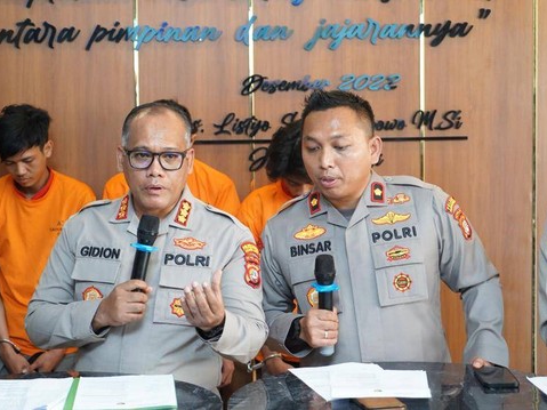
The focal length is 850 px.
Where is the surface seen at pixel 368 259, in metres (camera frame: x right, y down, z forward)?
(0.34, 0.19, 3.02)

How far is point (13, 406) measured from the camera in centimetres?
212

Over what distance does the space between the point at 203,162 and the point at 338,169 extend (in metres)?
1.88

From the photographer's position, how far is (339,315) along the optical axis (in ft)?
9.77

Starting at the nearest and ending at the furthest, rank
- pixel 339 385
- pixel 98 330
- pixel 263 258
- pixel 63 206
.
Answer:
pixel 339 385
pixel 98 330
pixel 263 258
pixel 63 206

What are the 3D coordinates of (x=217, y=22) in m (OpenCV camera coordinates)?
(-0.32, -1.03, 4.77)

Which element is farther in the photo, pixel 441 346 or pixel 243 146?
pixel 243 146

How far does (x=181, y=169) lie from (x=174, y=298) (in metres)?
0.44

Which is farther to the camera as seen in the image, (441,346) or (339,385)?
(441,346)

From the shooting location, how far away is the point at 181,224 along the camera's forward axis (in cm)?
292

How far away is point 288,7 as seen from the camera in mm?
4766

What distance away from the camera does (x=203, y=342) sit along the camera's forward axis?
2.74 meters

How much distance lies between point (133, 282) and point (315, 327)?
23.5 inches

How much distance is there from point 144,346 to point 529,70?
3018 mm

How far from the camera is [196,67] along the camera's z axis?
477 centimetres

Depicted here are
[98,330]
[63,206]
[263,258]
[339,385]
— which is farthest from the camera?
[63,206]

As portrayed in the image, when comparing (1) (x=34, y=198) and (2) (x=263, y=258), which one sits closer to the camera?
(2) (x=263, y=258)

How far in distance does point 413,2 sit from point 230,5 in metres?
1.03

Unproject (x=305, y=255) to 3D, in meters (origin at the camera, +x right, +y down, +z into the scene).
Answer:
(0.12, 0.18, 3.07)

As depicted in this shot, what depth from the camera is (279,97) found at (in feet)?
15.7

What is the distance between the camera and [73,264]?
2917mm

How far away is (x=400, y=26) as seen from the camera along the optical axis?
478 cm

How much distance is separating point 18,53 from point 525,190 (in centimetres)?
296
